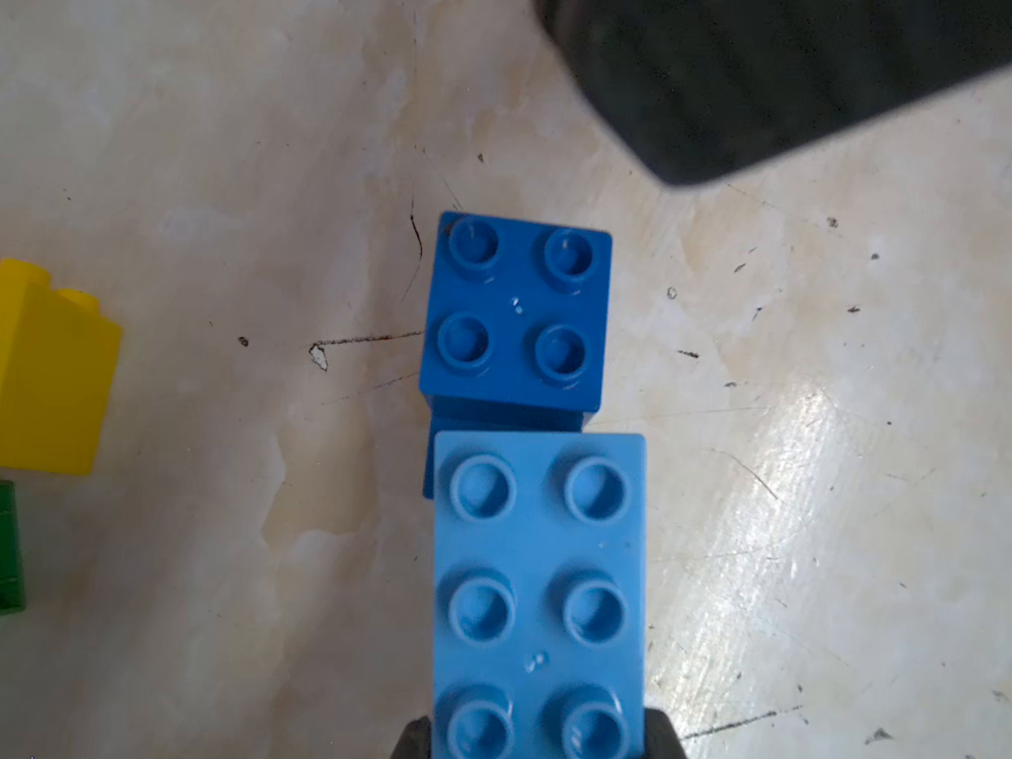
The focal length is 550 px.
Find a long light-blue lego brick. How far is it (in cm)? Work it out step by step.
Pixel: (541, 509)
Endpoints: (434, 660), (644, 661)
Size in pixels = √((644 − 434)² + (661 − 660)²) = 210 px
Real size ≈ 3.0 cm
Distance = focal length × real size / size in pixels = 550 × 3.0 / 210 = 7.9 cm
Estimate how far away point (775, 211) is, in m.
0.164
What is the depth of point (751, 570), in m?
0.150
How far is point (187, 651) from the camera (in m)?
0.139
